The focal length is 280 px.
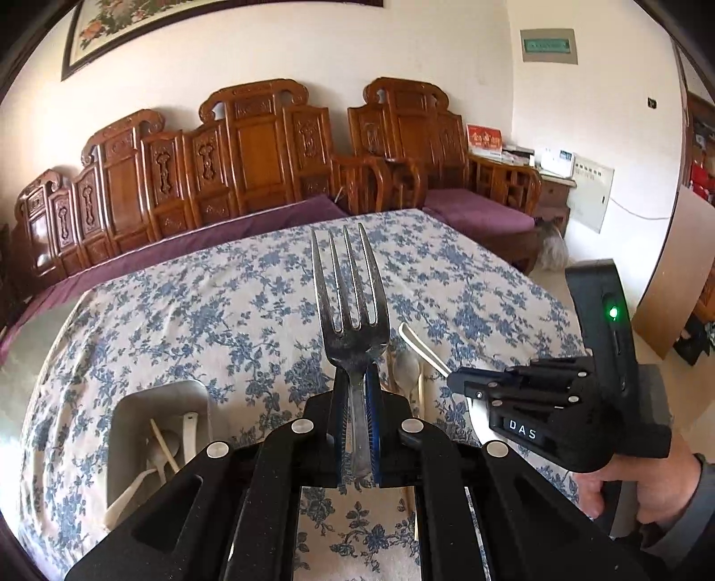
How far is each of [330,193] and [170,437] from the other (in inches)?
48.21

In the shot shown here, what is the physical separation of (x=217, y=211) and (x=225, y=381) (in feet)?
3.52

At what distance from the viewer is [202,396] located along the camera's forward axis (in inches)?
9.01

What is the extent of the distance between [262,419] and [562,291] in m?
1.63

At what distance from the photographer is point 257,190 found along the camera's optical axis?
1124mm

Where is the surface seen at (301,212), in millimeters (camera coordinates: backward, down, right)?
(-1071, -377, -229)

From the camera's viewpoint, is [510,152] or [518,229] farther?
[510,152]

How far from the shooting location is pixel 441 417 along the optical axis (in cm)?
24.9

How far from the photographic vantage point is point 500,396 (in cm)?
15.9

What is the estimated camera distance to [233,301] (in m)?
0.41

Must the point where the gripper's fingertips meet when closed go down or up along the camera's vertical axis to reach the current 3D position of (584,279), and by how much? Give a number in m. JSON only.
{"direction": "up", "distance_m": 0.046}

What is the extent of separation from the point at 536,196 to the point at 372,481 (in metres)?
1.34

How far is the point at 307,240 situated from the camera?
0.59m

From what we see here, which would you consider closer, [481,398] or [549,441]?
[549,441]

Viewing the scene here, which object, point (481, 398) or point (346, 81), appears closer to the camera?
point (481, 398)

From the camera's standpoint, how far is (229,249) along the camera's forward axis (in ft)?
1.89

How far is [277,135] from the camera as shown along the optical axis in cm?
105.8

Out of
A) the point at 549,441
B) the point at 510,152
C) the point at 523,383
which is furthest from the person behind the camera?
the point at 510,152

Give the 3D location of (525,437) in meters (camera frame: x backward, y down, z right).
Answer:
(-0.121, 0.076, 0.096)

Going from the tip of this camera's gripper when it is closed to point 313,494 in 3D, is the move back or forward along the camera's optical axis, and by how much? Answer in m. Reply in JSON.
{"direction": "forward", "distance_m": 0.060}

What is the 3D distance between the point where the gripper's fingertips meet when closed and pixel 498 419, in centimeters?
9.5

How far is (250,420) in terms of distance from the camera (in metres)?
0.25

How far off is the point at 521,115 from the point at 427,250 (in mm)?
1811

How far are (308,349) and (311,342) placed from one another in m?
0.01

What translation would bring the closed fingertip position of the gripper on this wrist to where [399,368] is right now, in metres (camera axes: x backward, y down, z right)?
(-0.162, 0.035, 0.046)

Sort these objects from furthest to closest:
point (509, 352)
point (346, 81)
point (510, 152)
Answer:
point (510, 152)
point (346, 81)
point (509, 352)

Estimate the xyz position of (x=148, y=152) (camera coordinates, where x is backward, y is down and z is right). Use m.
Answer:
(-0.855, -0.711, -0.977)
